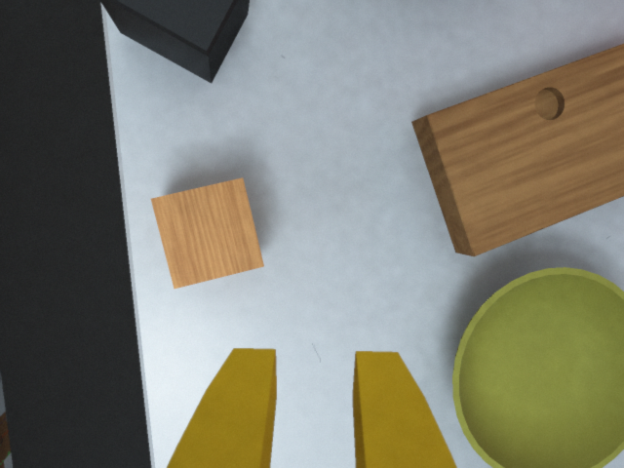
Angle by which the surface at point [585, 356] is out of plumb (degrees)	64
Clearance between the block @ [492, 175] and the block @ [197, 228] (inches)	3.3
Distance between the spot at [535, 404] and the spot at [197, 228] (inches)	7.4
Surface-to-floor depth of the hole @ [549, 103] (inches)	0.2
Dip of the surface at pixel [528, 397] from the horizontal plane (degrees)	0
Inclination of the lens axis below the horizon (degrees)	80
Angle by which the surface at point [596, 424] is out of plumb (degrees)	38
